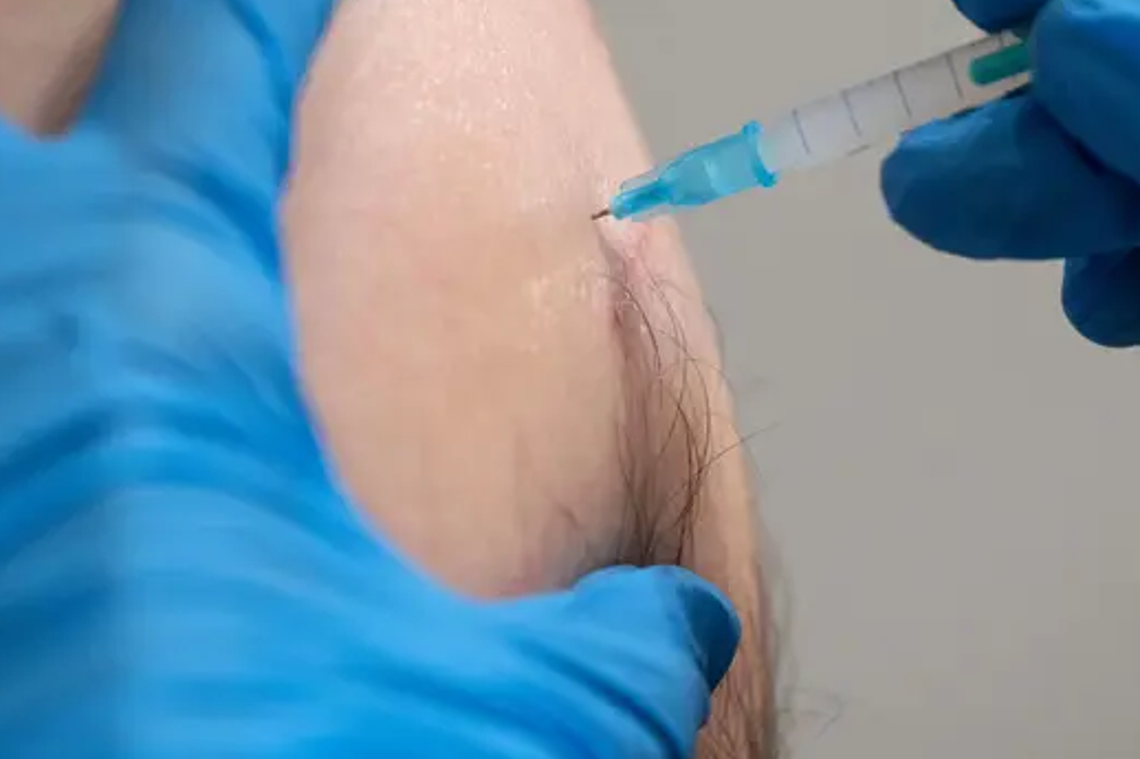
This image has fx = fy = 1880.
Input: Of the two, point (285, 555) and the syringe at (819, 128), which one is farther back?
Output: the syringe at (819, 128)
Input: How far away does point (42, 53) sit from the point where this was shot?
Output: approx. 19.9 cm
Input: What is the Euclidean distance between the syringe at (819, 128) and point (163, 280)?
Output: approx. 8.3 cm
